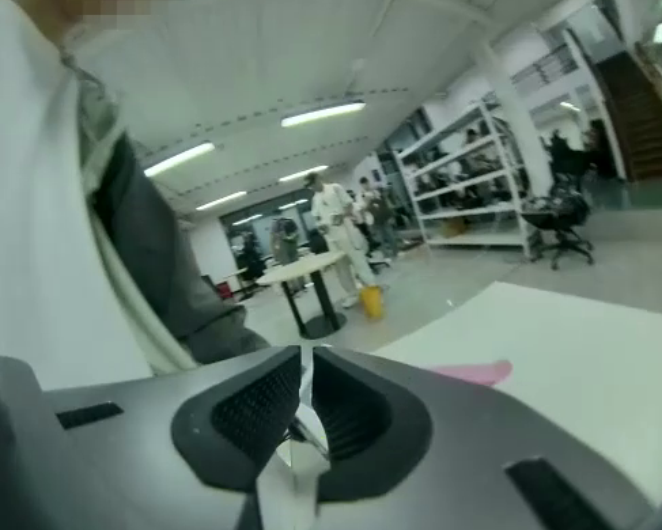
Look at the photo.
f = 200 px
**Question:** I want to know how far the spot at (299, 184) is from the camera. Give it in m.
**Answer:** I'd say 4.516 m.

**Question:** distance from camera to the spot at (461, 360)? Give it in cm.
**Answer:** About 33.4 cm from the camera.

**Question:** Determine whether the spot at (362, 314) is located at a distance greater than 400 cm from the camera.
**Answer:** no

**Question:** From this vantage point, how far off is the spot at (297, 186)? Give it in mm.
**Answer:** About 4519 mm from the camera.

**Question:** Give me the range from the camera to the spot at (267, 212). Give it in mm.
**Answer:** 4472 mm.

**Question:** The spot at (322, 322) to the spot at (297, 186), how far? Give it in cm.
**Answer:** roughly 342.4 cm

